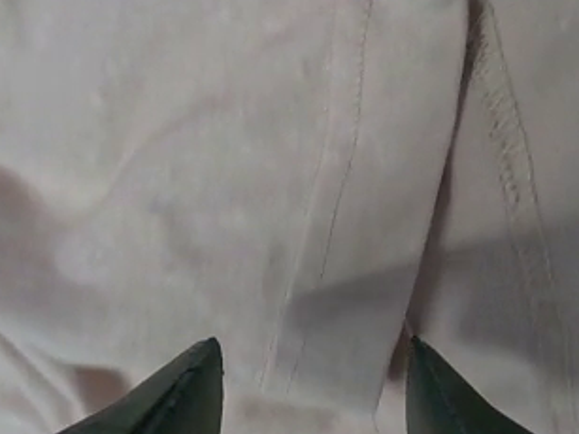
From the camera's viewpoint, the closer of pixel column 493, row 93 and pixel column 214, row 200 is pixel column 493, row 93.
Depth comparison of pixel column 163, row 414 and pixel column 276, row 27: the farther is pixel column 276, row 27.
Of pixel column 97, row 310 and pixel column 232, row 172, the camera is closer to pixel column 232, row 172.
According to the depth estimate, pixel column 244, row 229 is 17 cm from the camera.
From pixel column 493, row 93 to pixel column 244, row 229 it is 6 cm.
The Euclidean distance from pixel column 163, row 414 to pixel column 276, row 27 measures 8 cm.
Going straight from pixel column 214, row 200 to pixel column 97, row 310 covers 5 cm.
